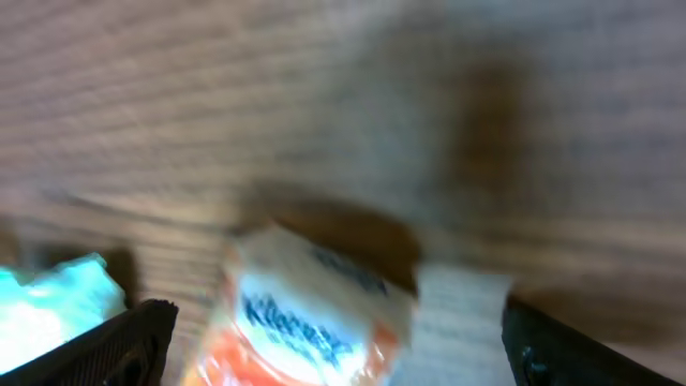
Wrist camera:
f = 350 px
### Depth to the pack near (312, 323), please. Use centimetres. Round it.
Approximately 8 centimetres.

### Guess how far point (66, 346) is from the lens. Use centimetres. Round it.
It's 7 centimetres away.

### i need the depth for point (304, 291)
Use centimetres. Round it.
About 9 centimetres.

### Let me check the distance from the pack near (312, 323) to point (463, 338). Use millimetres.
Estimated: 49 millimetres.

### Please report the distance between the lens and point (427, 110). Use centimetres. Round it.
Close to 9 centimetres.

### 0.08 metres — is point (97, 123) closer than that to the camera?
No.

